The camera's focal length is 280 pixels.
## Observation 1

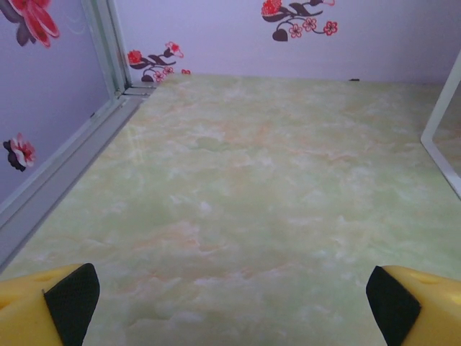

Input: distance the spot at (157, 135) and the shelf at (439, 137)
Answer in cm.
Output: approx 33.3 cm
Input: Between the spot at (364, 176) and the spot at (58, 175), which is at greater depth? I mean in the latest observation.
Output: The spot at (58, 175) is more distant.
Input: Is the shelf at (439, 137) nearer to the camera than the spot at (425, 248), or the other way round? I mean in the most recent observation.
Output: The spot at (425, 248) is nearer.
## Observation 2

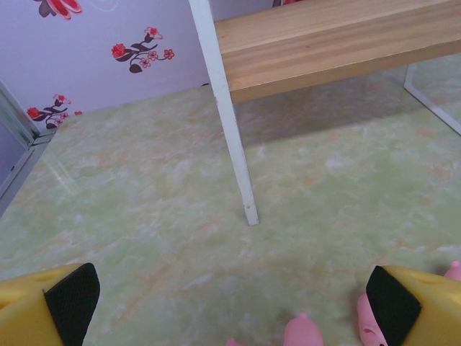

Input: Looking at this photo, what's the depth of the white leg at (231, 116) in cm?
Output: The white leg at (231, 116) sits about 22.4 cm away.
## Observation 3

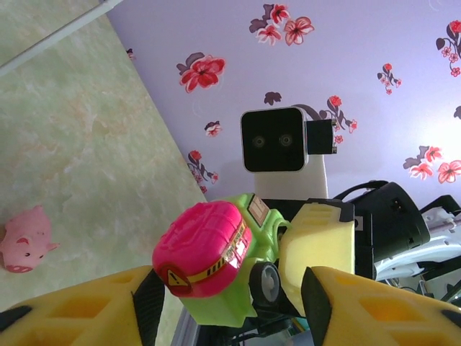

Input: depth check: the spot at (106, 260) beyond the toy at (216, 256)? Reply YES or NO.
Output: YES.
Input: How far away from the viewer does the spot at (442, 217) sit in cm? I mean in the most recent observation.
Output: Around 37.3 cm.
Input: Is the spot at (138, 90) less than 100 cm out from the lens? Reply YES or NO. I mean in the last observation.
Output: YES.
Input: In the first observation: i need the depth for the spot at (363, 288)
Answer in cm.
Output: Somewhere near 18.8 cm.
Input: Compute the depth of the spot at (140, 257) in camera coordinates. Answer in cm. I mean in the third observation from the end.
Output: I'd say 20.9 cm.
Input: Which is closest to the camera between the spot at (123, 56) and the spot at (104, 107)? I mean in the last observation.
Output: The spot at (104, 107), I think.
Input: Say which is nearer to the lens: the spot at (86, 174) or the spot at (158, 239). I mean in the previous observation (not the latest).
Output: That's the spot at (158, 239).
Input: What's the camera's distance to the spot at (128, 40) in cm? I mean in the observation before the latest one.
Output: Roughly 52.7 cm from the viewpoint.
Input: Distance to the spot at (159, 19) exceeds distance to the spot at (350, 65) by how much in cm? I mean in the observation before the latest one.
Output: Close to 29.8 cm.
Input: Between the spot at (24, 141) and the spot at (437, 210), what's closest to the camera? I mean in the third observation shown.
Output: Should be the spot at (24, 141).
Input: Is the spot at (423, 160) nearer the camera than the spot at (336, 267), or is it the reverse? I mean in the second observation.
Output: The spot at (336, 267).
